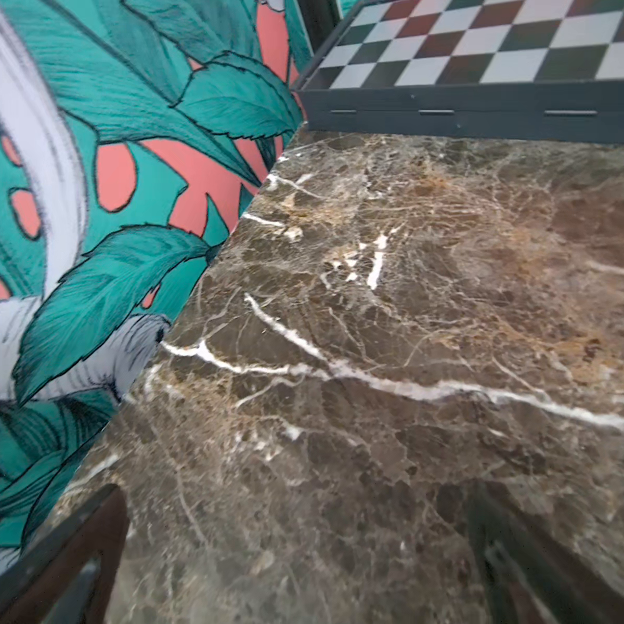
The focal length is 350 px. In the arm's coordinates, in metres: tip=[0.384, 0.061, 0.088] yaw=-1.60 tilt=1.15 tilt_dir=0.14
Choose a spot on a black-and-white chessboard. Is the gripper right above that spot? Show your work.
Black-and-white chessboard: at (504, 43)
Where the gripper would land: (355, 532)
Gap right in the image ≈ 0.134 m
Gap up in the image ≈ 0.234 m
Image right, in the arm's axes = (cos(yaw), sin(yaw)) = (cos(-1.60), sin(-1.60)) = (-0.029, -1.000)
Image up, in the arm's axes = (-sin(yaw), cos(yaw)) = (1.000, -0.029)
Move = gap right × image right + gap up × image up = 0.134 × (-0.029, -1.000) + 0.234 × (1.000, -0.029) = (0.230, -0.141) m
Goal = tip + move = (0.384, 0.061) + (0.230, -0.141) = (0.614, -0.080) m
Distance to move = √(0.230² + (-0.141)²) = 0.270 m
Lined up (within 0.02 m)? 0.270 ≥ 0.02, so no
